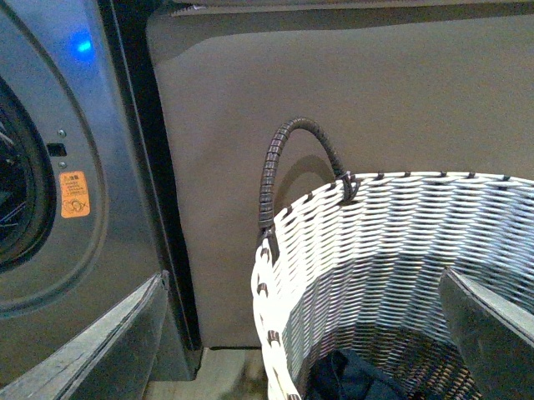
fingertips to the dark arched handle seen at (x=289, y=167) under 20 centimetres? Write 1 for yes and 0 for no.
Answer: 0
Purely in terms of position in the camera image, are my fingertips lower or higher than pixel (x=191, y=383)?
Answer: higher
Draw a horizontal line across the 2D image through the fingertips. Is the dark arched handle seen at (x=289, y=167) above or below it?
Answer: above
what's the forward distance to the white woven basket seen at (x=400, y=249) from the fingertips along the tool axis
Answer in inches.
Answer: 11 inches
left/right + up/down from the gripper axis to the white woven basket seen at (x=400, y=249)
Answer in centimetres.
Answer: right: 16 centimetres and down: 20 centimetres
